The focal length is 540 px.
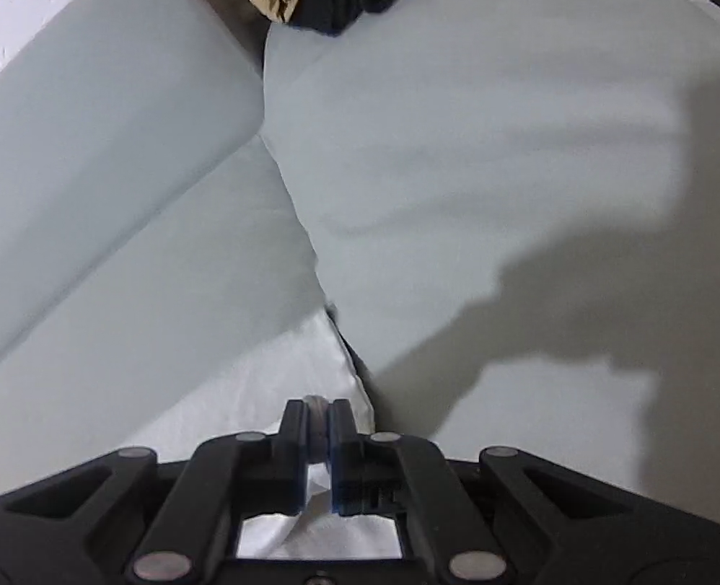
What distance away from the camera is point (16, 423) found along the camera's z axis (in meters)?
0.373

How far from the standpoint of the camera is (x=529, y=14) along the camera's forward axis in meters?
0.199

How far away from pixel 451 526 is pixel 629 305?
0.363 ft

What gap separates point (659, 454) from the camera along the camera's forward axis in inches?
5.10

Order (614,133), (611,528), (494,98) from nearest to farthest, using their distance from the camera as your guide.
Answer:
(611,528) < (614,133) < (494,98)

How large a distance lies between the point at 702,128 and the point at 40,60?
0.523 meters

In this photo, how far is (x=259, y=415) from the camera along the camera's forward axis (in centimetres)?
26.5

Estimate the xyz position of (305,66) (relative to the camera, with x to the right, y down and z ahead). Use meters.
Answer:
(-0.033, -0.144, 0.321)

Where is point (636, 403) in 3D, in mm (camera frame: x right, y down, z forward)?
(80, 32, 139)

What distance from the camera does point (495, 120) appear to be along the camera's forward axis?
19.9 cm

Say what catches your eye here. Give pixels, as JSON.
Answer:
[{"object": "sofa", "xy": [493, 192]}]

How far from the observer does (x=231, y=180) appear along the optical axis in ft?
1.244

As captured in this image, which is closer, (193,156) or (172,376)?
(172,376)

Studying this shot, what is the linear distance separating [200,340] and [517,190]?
0.689ft

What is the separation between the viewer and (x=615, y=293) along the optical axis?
0.154 metres

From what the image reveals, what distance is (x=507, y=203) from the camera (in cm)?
19.0

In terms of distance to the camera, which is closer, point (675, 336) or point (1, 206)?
point (675, 336)

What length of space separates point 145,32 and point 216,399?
351 mm
